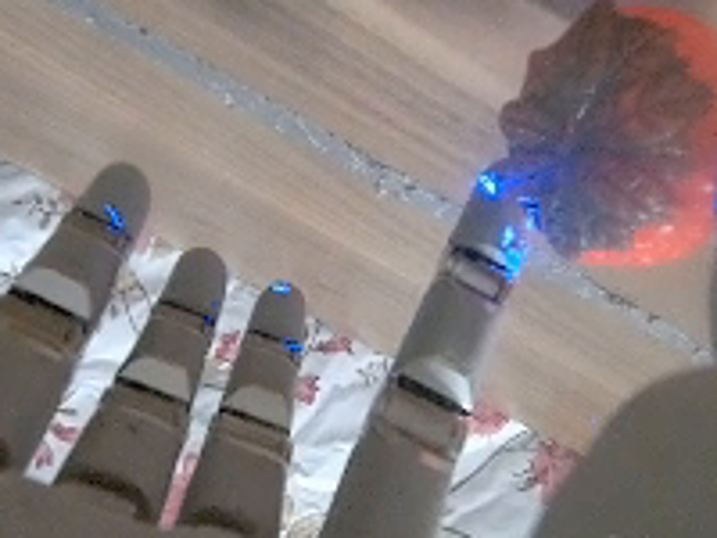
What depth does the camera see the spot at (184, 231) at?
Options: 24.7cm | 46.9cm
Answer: 46.9cm
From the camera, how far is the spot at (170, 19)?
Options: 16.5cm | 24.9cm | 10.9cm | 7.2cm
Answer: 24.9cm
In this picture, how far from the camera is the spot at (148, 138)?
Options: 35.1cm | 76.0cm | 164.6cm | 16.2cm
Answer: 35.1cm
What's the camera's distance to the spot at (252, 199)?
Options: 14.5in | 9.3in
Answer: 14.5in
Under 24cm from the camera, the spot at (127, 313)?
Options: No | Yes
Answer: No
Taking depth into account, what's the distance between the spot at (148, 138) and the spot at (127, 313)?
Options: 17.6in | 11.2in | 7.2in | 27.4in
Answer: 7.2in
